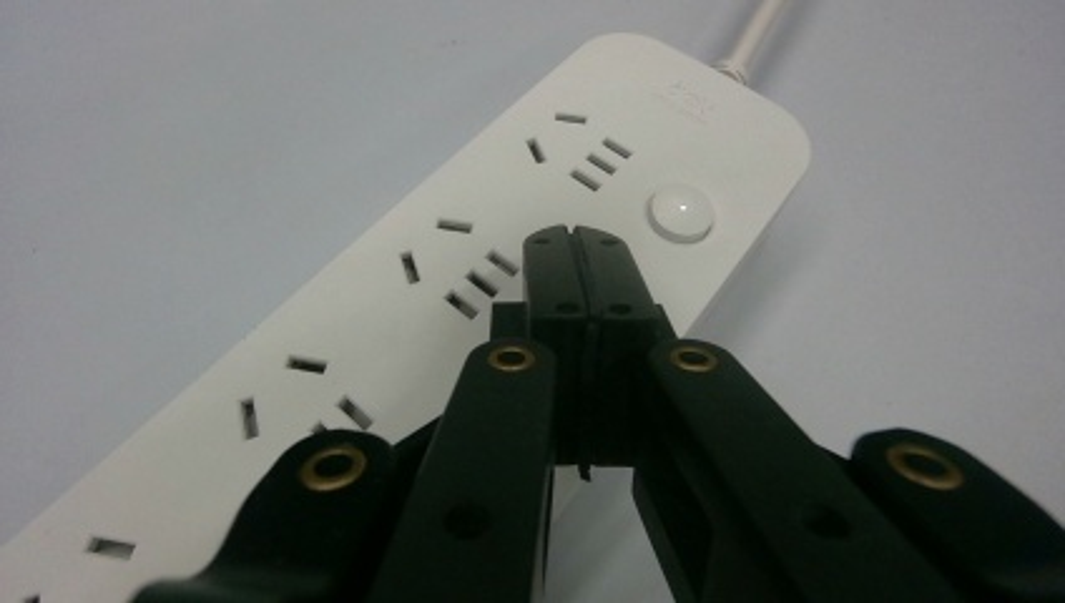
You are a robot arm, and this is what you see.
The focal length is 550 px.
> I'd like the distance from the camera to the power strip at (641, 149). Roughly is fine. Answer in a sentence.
Measured from the camera, the power strip at (641, 149) is 13 cm away.
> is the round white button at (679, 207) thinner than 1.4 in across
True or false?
true
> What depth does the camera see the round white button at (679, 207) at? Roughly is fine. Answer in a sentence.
Seen from the camera, the round white button at (679, 207) lies at a depth of 12 cm.
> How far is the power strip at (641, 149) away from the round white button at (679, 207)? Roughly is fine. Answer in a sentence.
The actual distance between the power strip at (641, 149) and the round white button at (679, 207) is close to 2 cm.
